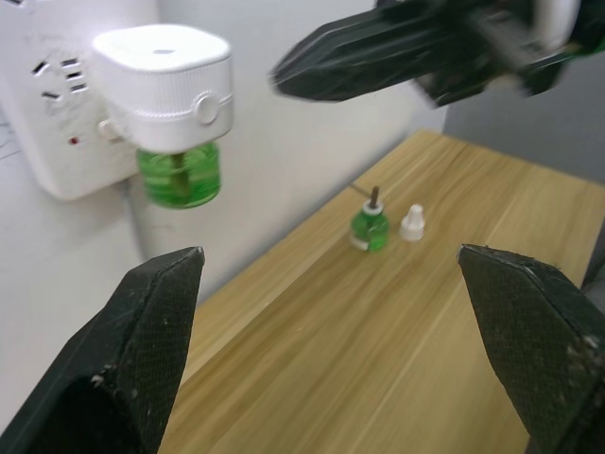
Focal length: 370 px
Q1. Find the depth of point (443, 308).
A1. 0.357 m.

Q2. How far does the camera sit from point (57, 252)?
A2. 0.235 m.

Q3. What is the depth value of point (388, 235)?
A3. 0.425 m.

